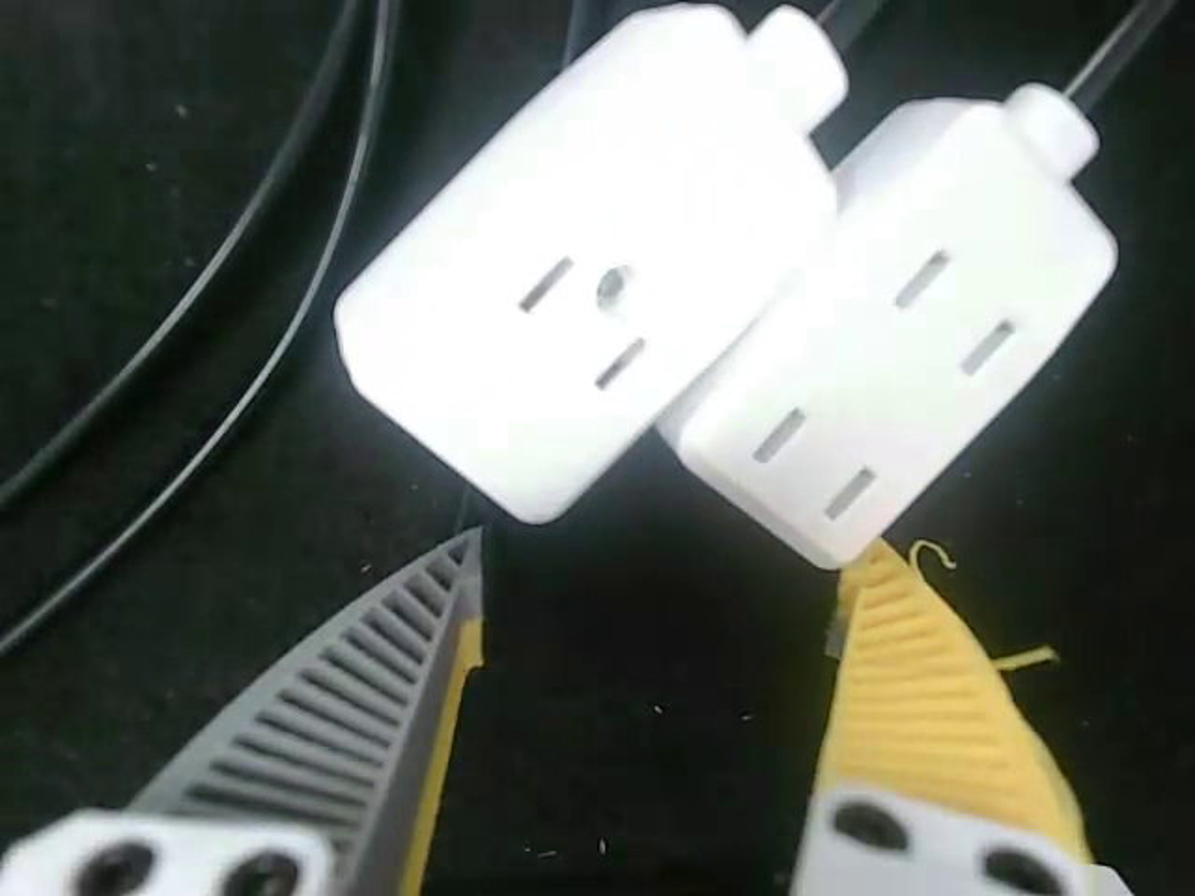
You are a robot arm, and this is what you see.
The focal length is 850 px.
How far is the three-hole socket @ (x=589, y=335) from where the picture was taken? The depth is 8.8 cm.
